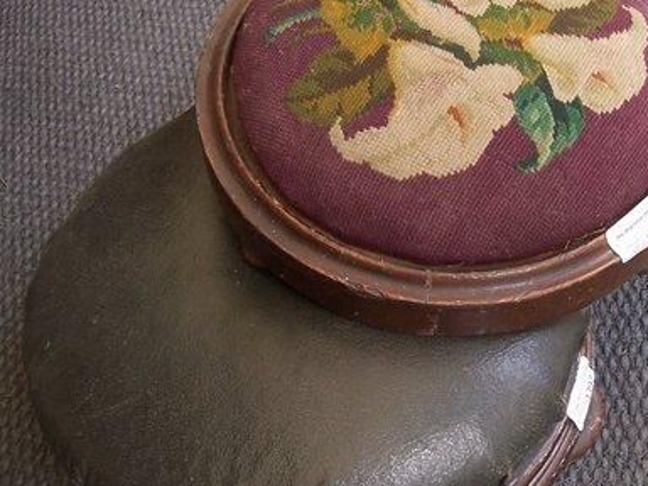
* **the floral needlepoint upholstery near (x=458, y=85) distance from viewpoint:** 29 in
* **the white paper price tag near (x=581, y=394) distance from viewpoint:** 34 in
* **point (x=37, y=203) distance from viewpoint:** 41 in
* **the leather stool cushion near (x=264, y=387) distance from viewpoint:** 30 in
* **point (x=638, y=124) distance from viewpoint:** 29 in
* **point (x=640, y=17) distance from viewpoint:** 31 in
